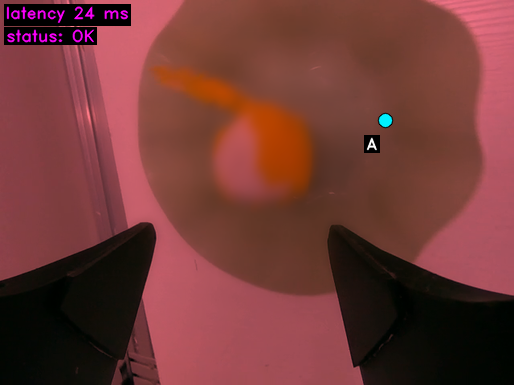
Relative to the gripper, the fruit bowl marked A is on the right.
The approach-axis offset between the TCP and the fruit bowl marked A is eleven centimetres.
